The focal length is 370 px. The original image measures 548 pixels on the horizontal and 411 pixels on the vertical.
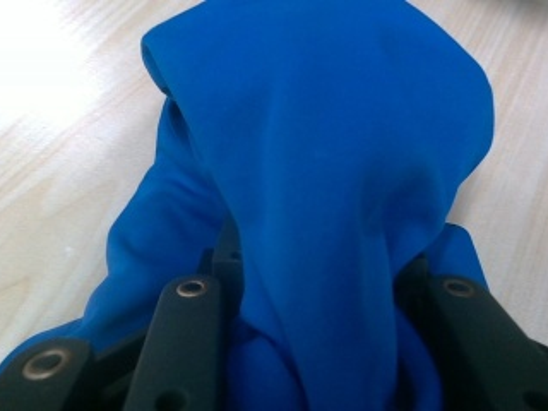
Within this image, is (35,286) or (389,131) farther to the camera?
(35,286)

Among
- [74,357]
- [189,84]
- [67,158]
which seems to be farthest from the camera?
[67,158]

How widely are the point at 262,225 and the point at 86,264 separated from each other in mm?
77

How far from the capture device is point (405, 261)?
82 mm

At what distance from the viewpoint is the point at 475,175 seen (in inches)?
5.26

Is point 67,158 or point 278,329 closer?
point 278,329

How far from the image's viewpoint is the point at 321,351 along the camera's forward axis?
2.71 inches

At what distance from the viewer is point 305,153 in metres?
0.074

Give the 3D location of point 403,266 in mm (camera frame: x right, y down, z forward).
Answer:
(29, 13, 83)

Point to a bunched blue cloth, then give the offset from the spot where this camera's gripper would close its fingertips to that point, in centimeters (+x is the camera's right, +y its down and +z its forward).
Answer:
(317,146), offset (0.0, -1.9, -4.0)

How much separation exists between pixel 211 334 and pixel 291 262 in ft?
0.066

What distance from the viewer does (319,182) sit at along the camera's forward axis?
0.073 m

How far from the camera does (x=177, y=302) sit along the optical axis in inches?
2.78

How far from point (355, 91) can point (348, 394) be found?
5.8 centimetres

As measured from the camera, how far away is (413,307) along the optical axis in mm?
78

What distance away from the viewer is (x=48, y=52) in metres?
0.163

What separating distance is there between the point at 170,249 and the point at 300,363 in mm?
48

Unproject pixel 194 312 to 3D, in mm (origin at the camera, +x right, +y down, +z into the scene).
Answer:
(-14, 19, 67)
